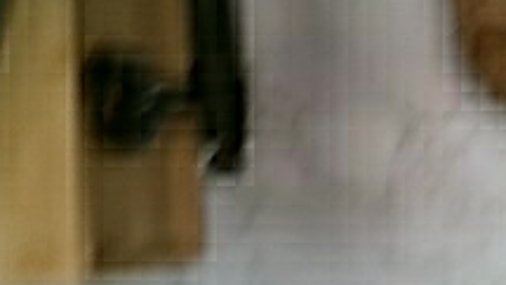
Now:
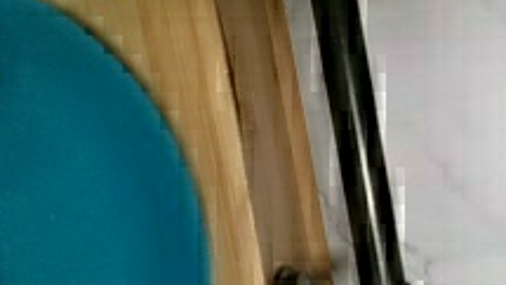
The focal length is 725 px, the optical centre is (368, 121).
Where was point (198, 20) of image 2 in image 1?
out of view
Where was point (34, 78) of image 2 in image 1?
out of view
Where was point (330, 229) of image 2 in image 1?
hidden
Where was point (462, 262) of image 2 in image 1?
[331, 114]
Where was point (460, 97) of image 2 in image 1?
out of view
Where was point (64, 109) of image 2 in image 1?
out of view
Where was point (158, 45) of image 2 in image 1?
out of view
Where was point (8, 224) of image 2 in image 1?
out of view
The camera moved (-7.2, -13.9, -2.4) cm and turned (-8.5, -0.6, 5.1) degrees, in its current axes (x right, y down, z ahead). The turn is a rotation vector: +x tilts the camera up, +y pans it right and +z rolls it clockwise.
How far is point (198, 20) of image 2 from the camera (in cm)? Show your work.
Same point in image 1: out of view, so can't triangulate
Estimated depth ~ 28.5 cm
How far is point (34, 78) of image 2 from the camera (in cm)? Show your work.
Same point in image 1: out of view, so can't triangulate
Estimated depth ~ 28.9 cm
